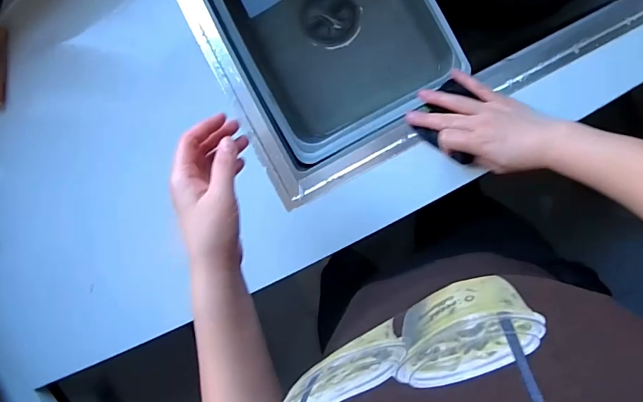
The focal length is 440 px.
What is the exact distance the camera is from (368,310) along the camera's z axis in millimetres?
406

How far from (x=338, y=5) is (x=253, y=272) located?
0.399 metres

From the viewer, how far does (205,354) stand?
35.5 centimetres

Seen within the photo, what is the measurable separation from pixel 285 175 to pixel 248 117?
86mm

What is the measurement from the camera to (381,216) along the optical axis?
20.51 inches

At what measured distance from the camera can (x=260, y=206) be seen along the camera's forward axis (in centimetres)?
54.6

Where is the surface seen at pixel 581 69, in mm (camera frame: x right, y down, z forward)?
(332, -167, 467)

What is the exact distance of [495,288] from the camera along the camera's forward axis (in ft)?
0.768

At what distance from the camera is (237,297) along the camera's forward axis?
36.3cm

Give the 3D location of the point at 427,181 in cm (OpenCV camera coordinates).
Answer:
(12.5, -2.3, 50.3)

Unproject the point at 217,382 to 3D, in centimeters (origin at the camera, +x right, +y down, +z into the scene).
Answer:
(-9.3, 15.8, 34.8)

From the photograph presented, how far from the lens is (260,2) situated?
76.4 centimetres

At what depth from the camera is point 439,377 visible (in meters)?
0.204

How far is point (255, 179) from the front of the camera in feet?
1.777
